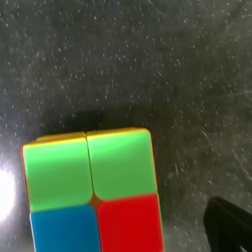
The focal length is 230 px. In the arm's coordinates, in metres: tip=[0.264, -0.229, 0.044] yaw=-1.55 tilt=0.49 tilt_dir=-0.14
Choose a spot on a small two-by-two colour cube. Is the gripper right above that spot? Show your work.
Small two-by-two colour cube: at (92, 189)
Going straight down, the gripper lands at: (97, 195)
Offset right in the image ≈ -0.003 m
Offset up in the image ≈ 0.002 m
Image right, in the arm's axes = (cos(yaw), sin(yaw)) = (cos(-1.55), sin(-1.55)) = (0.021, -1.000)
Image up, in the arm's axes = (-sin(yaw), cos(yaw)) = (1.000, 0.021)
Move = offset right × image right + offset up × image up = -0.003 × (0.021, -1.000) + 0.002 × (1.000, 0.021) = (0.002, 0.003) m
New position = tip + move = (0.264, -0.229) + (0.002, 0.003) = (0.266, -0.226) m
Distance to move = √(0.002² + 0.003²) = 0.004 m
Lined up (within 0.02 m)? 0.004 < 0.02, so yes
